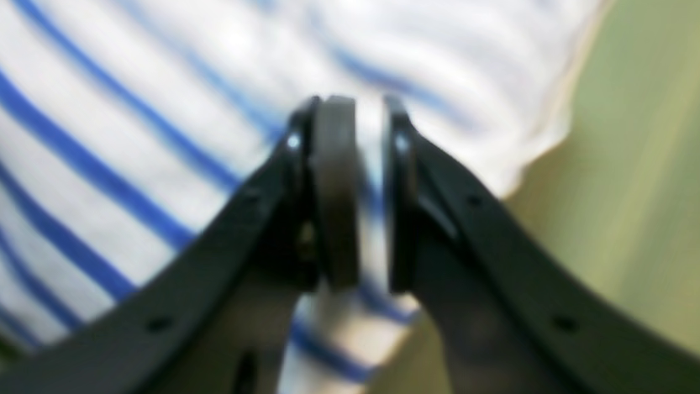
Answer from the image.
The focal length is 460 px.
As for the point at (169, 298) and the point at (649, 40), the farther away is the point at (649, 40).
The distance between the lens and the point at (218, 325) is 64 millimeters.
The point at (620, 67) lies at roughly 189 millimeters from the camera.
